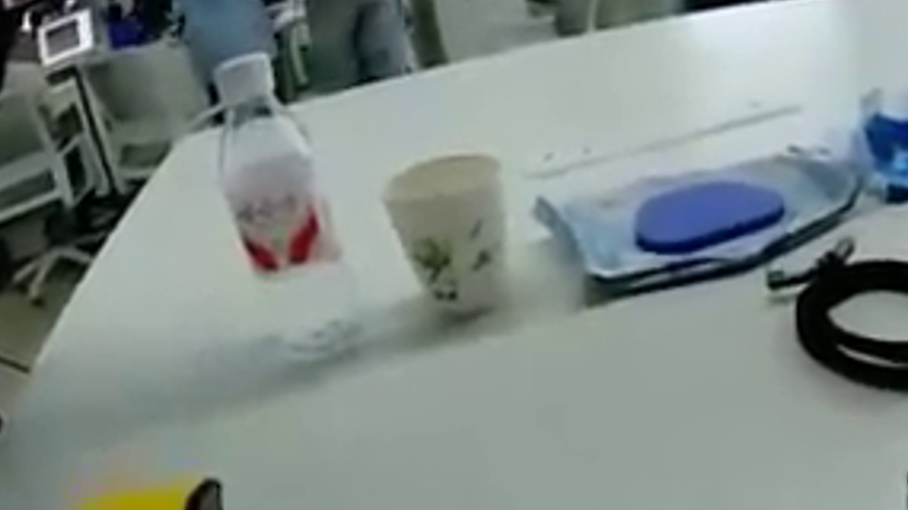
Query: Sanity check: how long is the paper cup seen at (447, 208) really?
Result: 9.5 cm.
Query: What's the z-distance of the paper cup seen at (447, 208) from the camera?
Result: 36.6 cm.
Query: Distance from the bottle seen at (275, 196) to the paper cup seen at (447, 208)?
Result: 9.4 cm.
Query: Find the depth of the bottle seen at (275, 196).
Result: 33.6 cm.
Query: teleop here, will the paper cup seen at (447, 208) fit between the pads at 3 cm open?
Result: No.
